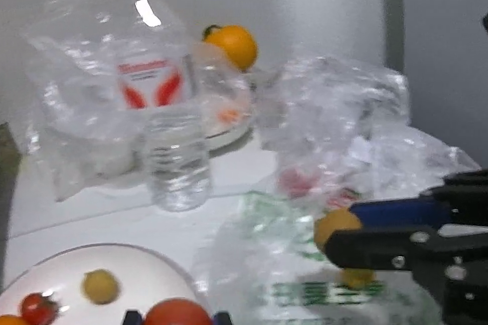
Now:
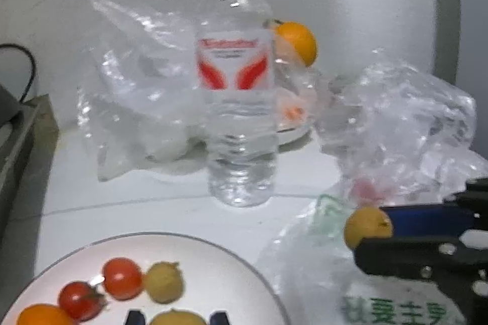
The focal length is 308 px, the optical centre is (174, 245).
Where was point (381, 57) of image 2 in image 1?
[302, 51]
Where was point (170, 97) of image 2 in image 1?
[104, 119]
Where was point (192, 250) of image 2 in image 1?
[127, 255]
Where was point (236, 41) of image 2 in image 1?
[150, 63]
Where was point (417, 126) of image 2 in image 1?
[346, 111]
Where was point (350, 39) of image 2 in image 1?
[294, 33]
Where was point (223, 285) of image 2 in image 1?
[155, 284]
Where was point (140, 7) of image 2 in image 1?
[70, 39]
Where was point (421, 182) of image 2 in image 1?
[348, 165]
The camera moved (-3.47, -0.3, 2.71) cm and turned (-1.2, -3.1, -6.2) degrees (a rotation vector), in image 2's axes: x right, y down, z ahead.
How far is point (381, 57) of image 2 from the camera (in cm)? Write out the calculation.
Match in image 1: (302, 51)
Lens distortion: too large to triangulate
Depth ≈ 19.2 cm
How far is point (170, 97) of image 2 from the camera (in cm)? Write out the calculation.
Match in image 1: (104, 119)
Lens distortion: too large to triangulate
Depth ≈ 24.6 cm
